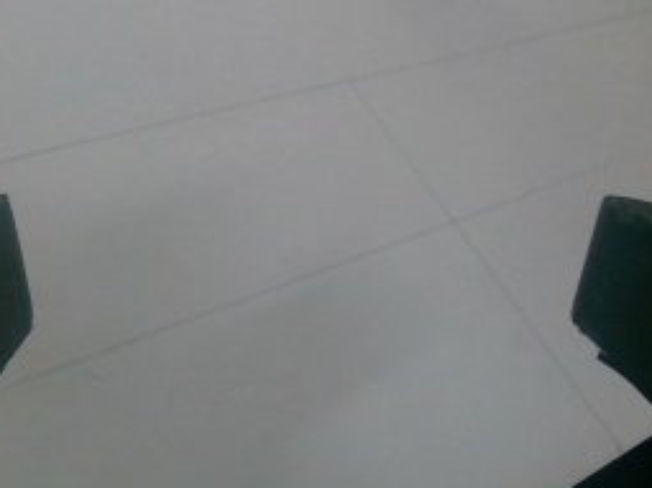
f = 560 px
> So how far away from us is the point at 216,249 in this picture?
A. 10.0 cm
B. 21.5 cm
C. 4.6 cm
B
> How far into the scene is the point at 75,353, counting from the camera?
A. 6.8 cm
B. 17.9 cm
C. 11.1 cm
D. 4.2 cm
B
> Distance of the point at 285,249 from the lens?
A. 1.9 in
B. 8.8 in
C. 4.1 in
B
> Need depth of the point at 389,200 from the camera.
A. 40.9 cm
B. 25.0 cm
B
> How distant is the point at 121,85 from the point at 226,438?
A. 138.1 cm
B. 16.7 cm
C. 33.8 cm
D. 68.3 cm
B
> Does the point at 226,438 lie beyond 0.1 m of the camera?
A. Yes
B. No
A
